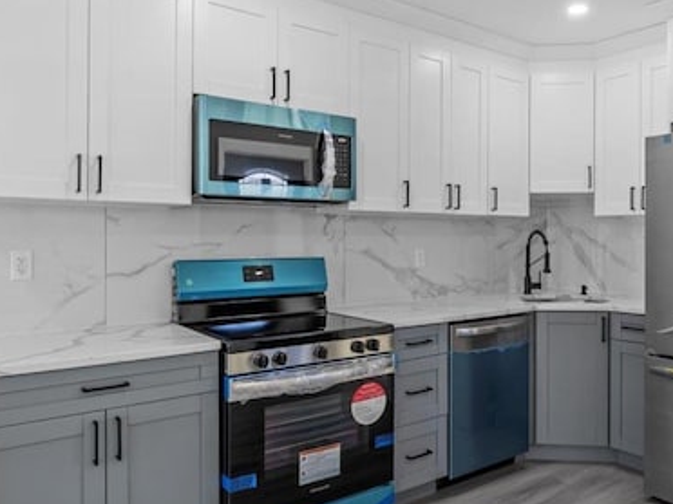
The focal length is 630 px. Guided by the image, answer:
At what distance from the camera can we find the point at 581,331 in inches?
144

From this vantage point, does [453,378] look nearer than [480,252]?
Yes

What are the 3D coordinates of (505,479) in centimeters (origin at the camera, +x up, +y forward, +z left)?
(-130, 354, -97)

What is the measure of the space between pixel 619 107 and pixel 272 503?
312cm

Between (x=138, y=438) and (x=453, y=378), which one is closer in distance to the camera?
(x=138, y=438)

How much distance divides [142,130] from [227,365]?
3.46 feet

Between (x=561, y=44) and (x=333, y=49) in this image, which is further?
(x=561, y=44)

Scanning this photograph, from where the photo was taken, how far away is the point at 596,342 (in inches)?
143

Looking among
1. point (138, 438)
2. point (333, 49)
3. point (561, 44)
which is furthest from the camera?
point (561, 44)

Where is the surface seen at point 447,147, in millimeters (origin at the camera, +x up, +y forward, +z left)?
(625, 3717, -670)

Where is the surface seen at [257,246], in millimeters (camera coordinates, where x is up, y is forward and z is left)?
(29, 3327, 397)

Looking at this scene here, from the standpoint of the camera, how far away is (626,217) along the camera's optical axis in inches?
162

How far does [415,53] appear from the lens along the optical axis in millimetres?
3574

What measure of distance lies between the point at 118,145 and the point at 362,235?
1525 millimetres

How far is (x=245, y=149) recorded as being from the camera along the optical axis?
289 cm

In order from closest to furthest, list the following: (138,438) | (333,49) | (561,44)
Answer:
(138,438) < (333,49) < (561,44)

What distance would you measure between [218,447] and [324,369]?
0.52m

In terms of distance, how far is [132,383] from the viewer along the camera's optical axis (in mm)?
2351

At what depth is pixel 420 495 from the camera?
130 inches

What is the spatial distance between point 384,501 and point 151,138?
6.33 ft

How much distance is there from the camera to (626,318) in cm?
351

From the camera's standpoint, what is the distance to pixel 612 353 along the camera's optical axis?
359 centimetres

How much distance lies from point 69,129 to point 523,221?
314cm
